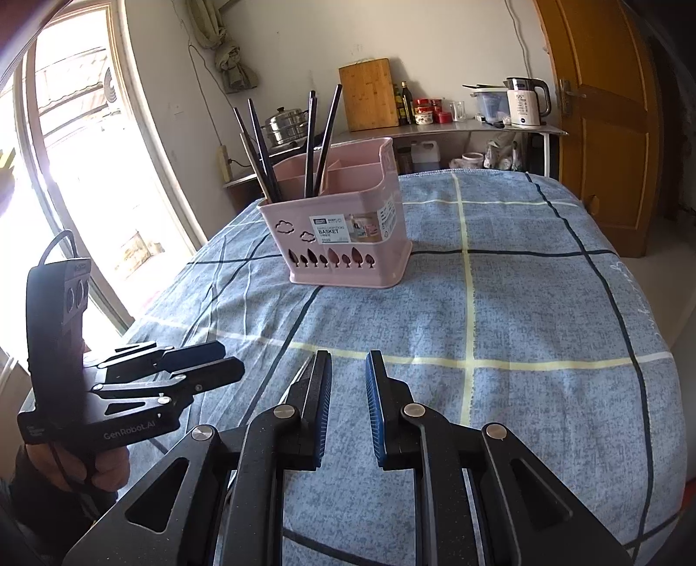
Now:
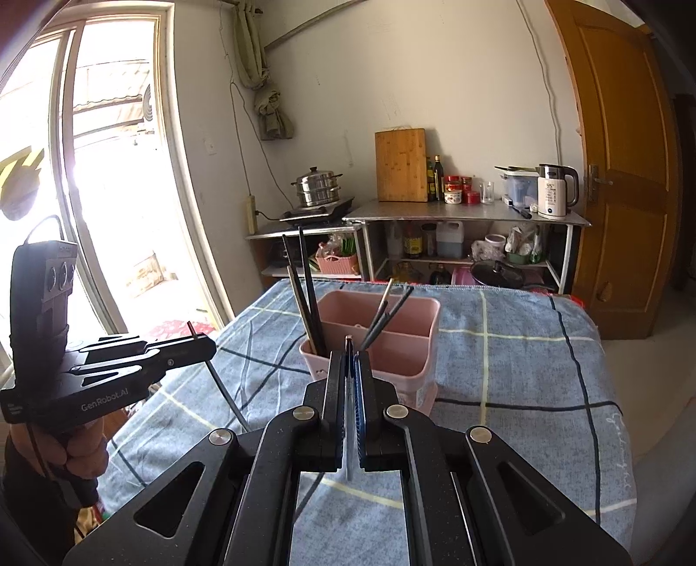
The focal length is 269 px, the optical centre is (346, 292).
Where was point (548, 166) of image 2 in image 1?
[516, 79]
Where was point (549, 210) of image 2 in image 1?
[522, 120]
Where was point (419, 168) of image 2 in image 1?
[387, 95]
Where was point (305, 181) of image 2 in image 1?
[273, 121]
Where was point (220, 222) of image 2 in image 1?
[194, 175]
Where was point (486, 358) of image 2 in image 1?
[463, 216]
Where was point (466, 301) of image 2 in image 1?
[437, 181]
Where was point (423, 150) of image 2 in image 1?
[389, 78]
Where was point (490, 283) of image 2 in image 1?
hidden
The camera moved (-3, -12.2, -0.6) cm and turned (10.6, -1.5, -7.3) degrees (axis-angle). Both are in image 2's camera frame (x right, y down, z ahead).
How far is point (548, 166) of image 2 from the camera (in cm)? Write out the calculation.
In image 1: (516, 79)
Lens distortion: too large to triangulate
Estimated depth ≈ 79.3 cm
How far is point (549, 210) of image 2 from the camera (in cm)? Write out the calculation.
In image 1: (522, 120)
Lens distortion: too large to triangulate
Estimated depth ≈ 85.9 cm
